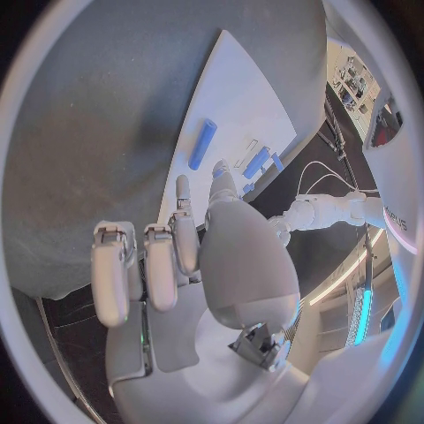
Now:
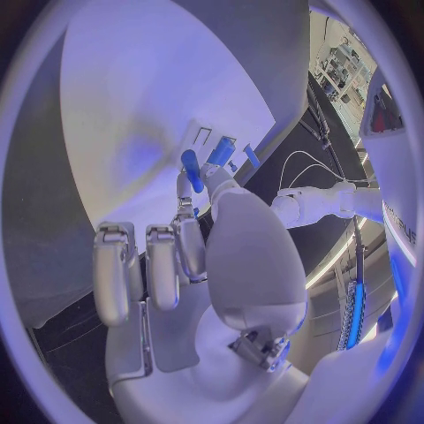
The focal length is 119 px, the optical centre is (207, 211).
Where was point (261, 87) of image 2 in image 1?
[289, 110]
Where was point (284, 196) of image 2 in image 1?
[301, 201]
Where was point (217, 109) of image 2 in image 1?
[262, 127]
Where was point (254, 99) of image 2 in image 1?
[284, 119]
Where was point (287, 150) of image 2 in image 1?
[305, 160]
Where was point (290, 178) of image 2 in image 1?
[307, 186]
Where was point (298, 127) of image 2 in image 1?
[316, 138]
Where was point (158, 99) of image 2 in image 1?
[236, 117]
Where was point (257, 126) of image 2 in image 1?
[283, 138]
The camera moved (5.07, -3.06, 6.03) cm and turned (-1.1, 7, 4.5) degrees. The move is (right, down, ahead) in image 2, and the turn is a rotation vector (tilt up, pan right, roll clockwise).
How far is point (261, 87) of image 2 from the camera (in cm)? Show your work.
In image 1: (289, 110)
Lens distortion: too large to triangulate
Estimated depth: about 12.9 cm
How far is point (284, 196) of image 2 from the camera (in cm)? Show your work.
In image 1: (301, 201)
Lens distortion: too large to triangulate
Estimated depth: about 36.3 cm
